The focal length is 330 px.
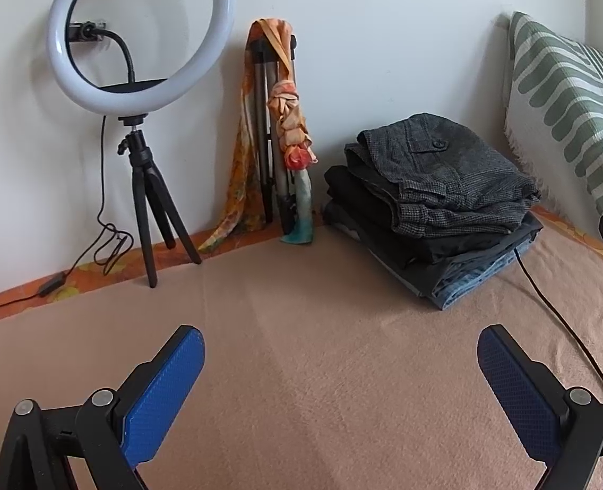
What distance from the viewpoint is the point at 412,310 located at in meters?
0.352

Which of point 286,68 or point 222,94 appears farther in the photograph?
point 222,94

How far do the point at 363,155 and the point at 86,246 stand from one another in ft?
1.602

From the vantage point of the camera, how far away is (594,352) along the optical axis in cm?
24.3

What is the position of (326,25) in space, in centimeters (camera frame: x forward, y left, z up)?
(43.5, -2.9, 35.0)

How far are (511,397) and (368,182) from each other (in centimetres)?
38.1

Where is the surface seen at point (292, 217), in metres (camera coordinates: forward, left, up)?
(0.485, 0.013, 0.040)

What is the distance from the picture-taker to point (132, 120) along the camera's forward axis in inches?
13.57

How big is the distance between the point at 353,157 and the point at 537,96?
1.479 feet

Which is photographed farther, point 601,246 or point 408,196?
point 601,246

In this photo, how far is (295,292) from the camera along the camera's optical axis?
1.304 ft

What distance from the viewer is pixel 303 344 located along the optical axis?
328 mm

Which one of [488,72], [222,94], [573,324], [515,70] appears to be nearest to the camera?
[573,324]

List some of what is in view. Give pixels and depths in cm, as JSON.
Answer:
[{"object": "peach blanket", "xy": [337, 358], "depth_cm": 31.0}, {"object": "small tripod", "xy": [140, 161], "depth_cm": 37.3}, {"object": "orange scarf", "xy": [294, 134], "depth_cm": 41.1}]

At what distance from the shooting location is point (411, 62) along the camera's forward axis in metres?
0.513

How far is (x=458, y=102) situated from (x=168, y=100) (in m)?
0.570

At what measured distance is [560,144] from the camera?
490 mm

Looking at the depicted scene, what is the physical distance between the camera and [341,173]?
18.43 inches
